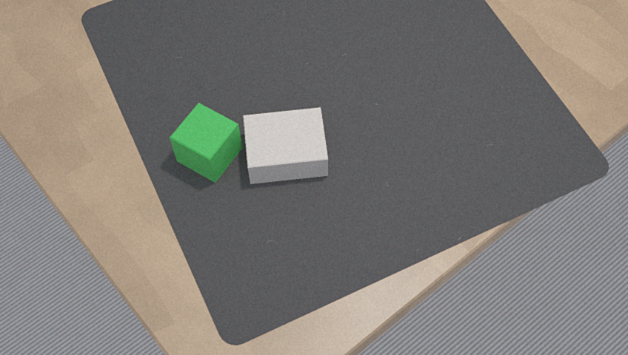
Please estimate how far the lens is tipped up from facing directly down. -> 29°.
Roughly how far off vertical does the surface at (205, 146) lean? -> 90°.
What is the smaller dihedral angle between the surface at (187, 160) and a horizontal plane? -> 90°.
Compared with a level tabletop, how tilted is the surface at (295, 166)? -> 89°.
